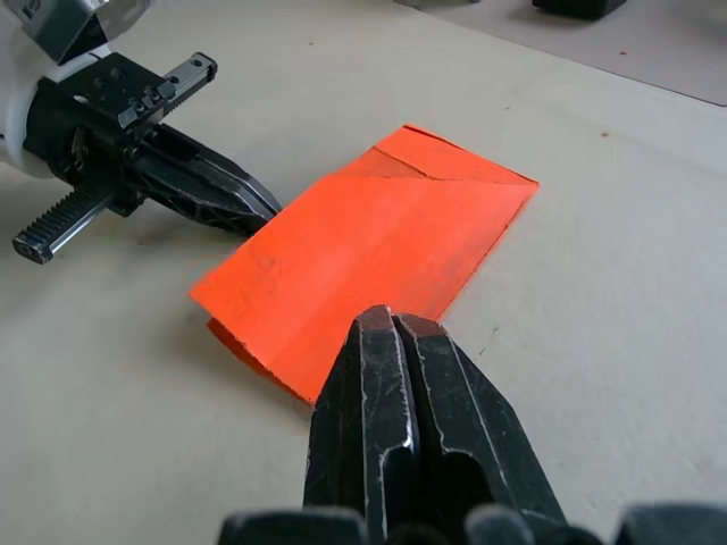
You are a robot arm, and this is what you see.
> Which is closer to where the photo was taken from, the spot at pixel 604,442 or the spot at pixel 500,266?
the spot at pixel 604,442
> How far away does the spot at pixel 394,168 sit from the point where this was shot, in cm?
approximately 20.0 centimetres
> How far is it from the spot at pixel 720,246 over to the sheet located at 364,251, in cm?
approximately 13.2 centimetres
